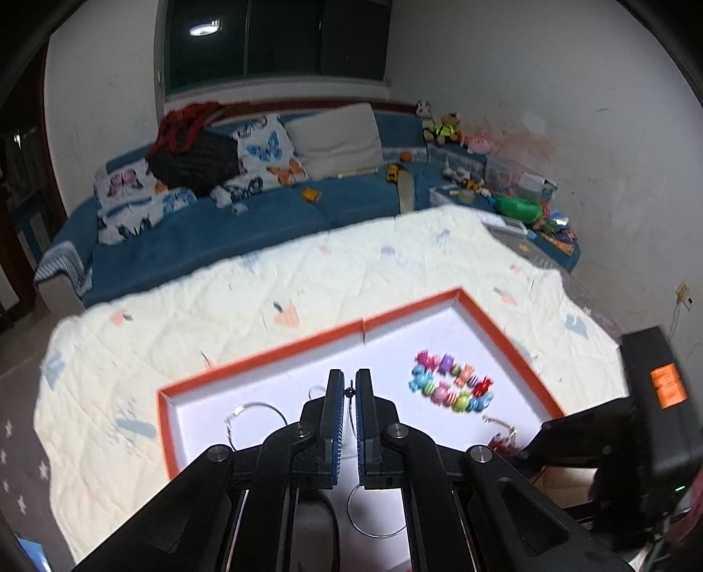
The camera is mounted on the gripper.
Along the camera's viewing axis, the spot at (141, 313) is 26.8 cm out.
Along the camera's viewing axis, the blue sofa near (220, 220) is 111.9 cm out.
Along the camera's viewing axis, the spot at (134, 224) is 105.5 cm out.
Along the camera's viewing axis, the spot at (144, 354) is 23.4 cm out.
